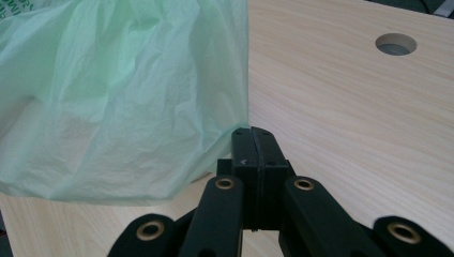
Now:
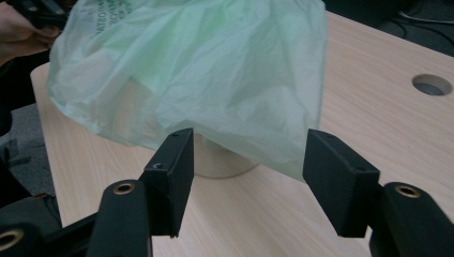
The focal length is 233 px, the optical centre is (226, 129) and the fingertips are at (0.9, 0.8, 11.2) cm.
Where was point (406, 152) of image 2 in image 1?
[376, 121]
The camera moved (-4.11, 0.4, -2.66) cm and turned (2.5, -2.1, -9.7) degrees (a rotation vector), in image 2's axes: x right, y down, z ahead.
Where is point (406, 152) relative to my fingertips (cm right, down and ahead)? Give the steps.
Same point in image 1: (376, 121)
Lens distortion: small
Corrected for the turn = (376, 121) rotated by (-2.5, 2.1, 9.7) degrees = (387, 158)
Shift in x = 387 - 406 = -19 px
Pixels from centre = 387 - 226 = 161 px
Depth = (focal length · move right - pixels from centre · move ahead) / shift = (233 · (-4.11) - 161 · (-2.66)) / (-19) = (-957.63 - (-428.26)) / (-19) = -529.37 / (-19) = 27.9 cm
Right of the camera ≈ 21.8 cm
Down from the camera ≈ 2.8 cm
Offset = (right, down, depth) - fingertips = (21.8, 2.8, 27.9) - (0.9, 0.8, 11.2) = (20.9, 2.0, 16.7) cm
Would closing now pinch that exact spot? no
